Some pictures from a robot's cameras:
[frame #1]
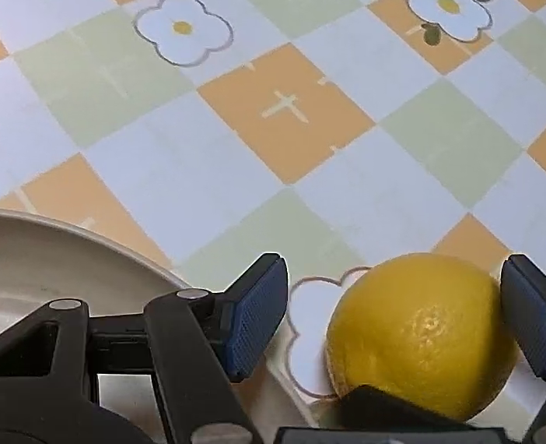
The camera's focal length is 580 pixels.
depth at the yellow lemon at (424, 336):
13.8 centimetres.
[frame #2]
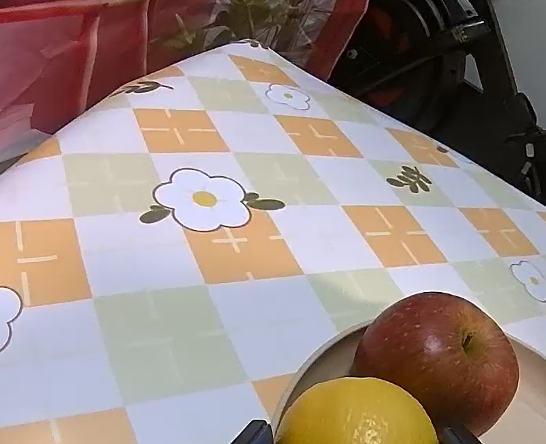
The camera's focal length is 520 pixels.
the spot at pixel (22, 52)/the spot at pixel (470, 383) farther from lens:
The spot at pixel (22, 52).
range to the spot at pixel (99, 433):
17.3 centimetres.
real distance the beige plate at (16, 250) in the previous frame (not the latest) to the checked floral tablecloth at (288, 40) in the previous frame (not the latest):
15.4 centimetres.
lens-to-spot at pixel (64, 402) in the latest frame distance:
17.8 centimetres.
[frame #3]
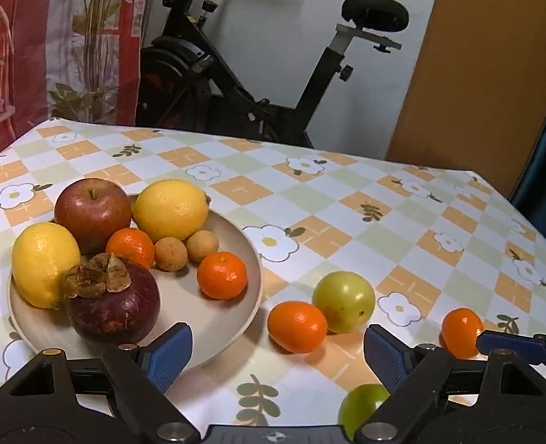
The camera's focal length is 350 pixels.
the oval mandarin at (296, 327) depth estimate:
21.6 centimetres.
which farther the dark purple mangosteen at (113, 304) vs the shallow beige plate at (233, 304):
The shallow beige plate.
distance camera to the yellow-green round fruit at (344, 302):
23.2 centimetres.
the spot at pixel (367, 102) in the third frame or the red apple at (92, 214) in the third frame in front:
The red apple at (92, 214) in the third frame.
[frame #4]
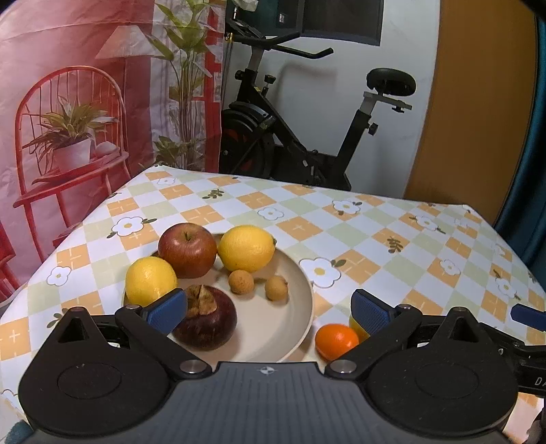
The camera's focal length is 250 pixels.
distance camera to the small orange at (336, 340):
20.2 centimetres.
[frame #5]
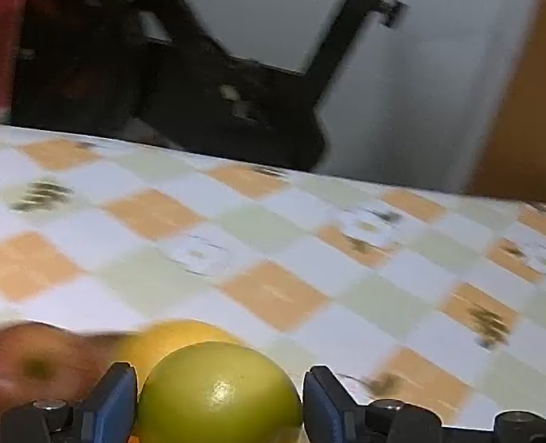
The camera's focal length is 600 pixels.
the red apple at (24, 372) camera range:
20.3 centimetres.
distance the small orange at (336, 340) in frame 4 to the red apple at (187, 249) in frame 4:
16.9 centimetres.
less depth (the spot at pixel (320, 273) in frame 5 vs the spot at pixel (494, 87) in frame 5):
The spot at pixel (320, 273) in frame 5.
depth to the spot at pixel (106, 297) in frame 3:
17.3 centimetres.
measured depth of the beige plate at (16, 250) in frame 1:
15.8 centimetres.
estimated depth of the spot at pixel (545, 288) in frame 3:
35.6 centimetres.
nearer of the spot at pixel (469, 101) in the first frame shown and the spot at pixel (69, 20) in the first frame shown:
The spot at pixel (69, 20) in the first frame shown.
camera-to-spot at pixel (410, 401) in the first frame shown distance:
13.9 centimetres.
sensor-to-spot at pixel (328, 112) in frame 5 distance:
137.7 centimetres.
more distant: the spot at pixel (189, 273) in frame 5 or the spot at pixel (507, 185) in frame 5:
The spot at pixel (507, 185) in frame 5.
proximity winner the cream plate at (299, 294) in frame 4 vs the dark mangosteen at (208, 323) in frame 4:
The dark mangosteen.
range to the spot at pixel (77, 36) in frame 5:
111.4 centimetres.
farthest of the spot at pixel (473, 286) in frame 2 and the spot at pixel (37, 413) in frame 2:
The spot at pixel (473, 286) in frame 2.
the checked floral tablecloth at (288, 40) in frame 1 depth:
25.2 centimetres.
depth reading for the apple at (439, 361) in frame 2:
17.2 centimetres.
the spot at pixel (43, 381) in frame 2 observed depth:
18.2 centimetres.
